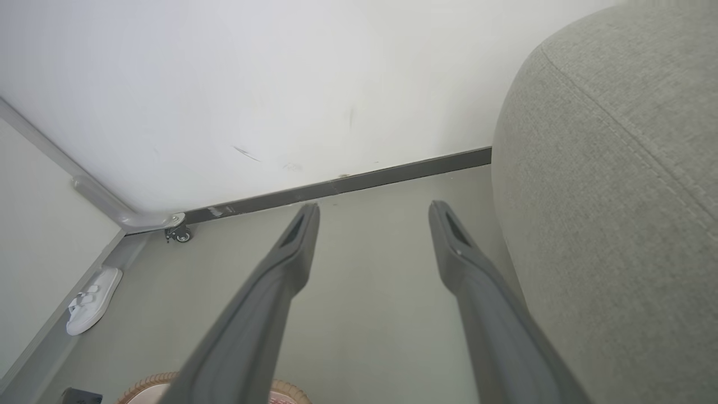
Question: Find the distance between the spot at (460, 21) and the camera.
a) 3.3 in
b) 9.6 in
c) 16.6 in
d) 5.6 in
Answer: c

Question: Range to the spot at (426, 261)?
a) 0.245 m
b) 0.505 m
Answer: b

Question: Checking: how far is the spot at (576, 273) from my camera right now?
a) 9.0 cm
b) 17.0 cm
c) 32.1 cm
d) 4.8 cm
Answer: b

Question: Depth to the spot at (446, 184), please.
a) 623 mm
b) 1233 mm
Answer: a

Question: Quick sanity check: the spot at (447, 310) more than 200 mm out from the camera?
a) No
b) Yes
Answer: b

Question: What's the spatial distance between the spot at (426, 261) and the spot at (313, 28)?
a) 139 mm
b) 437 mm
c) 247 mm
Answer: b

